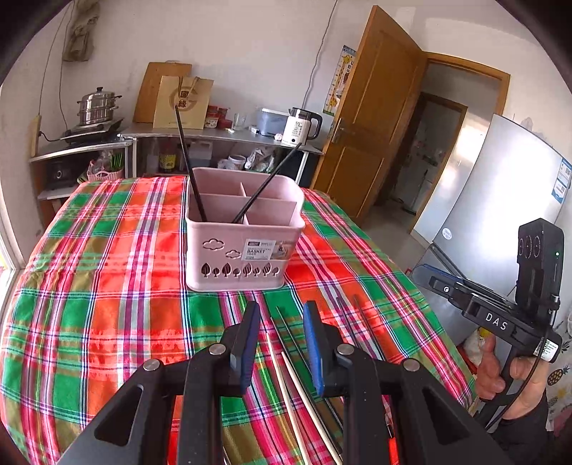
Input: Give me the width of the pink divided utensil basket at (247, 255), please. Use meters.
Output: 0.137
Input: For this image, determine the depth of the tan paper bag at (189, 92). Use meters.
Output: 0.904
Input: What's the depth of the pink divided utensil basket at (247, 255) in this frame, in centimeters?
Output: 27.4
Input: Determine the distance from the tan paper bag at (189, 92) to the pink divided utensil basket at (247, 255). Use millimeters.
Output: 1181
